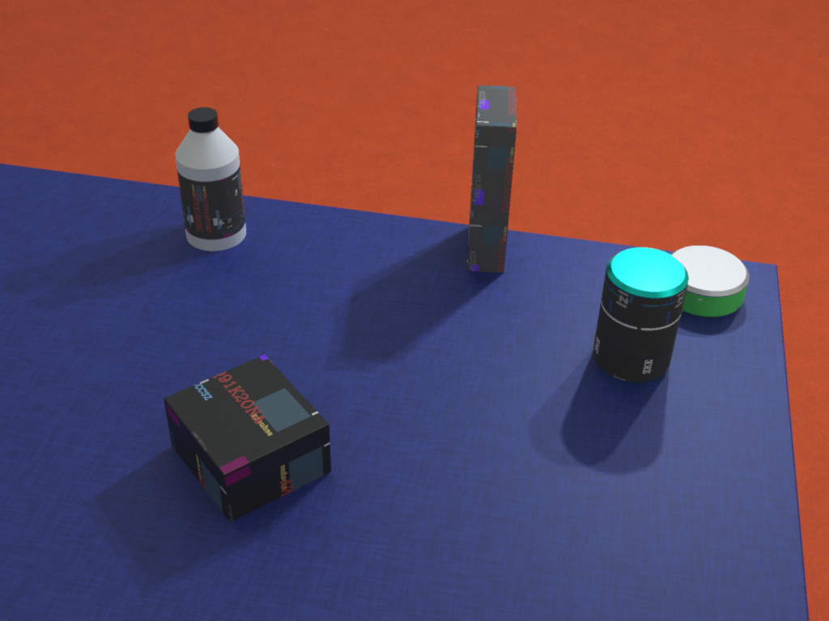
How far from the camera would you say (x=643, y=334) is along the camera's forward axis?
994 millimetres

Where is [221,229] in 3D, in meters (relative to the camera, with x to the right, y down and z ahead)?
(-0.206, -0.087, 1.172)

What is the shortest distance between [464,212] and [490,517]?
1.784m

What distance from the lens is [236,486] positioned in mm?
877

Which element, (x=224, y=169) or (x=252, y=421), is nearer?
(x=252, y=421)

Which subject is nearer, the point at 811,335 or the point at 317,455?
the point at 317,455

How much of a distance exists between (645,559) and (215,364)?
437 mm

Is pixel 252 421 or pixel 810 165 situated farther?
pixel 810 165

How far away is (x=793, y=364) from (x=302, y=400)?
1574 millimetres

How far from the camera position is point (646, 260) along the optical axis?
3.290 ft

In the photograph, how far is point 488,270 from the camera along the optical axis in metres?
1.165

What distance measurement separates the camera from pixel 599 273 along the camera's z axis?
116.9 cm

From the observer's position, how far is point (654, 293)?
96.7cm

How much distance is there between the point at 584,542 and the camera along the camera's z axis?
34.97 inches

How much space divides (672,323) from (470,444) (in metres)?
0.214

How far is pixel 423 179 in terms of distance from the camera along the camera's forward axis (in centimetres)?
275.5

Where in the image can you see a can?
(639, 314)

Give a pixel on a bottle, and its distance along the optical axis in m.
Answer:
(210,184), 1.134 m

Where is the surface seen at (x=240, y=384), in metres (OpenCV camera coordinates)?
(-0.149, 0.063, 0.939)
